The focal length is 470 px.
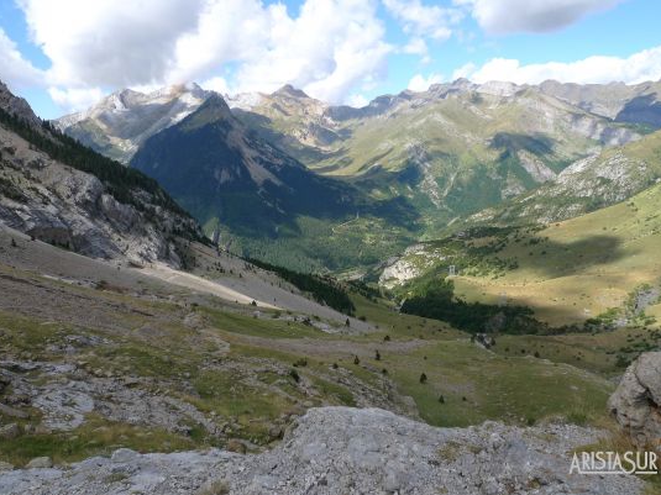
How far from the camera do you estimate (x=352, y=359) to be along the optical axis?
65.3 meters

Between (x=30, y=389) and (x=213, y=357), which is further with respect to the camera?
(x=213, y=357)

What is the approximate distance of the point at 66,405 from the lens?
26.6 meters

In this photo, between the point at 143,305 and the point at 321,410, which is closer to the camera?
the point at 321,410

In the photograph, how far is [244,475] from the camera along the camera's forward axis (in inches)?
685

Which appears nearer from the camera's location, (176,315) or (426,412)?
(426,412)

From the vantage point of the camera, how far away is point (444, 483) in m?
16.2

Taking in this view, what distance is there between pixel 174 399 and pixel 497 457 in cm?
2215

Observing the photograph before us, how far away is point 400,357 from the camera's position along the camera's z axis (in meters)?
76.9

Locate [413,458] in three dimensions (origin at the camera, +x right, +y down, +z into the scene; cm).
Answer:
(306, 784, 1751)

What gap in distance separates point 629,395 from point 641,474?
11.6 feet

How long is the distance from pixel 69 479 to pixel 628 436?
21.3 metres

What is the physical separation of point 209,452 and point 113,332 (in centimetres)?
2586

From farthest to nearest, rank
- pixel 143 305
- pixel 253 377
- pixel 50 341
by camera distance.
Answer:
1. pixel 143 305
2. pixel 253 377
3. pixel 50 341

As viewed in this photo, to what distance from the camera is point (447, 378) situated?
6555 cm

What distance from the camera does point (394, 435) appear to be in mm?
19506

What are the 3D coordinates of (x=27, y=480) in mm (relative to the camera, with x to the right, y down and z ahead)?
(-11536, 8907, 17798)

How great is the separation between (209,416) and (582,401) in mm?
41540

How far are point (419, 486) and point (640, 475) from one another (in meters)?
7.28

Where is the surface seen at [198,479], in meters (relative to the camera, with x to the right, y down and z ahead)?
(-5.08, 8.94, 18.05)

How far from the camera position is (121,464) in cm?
1948

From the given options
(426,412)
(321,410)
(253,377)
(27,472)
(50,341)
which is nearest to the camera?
(27,472)

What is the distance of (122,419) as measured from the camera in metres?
27.1
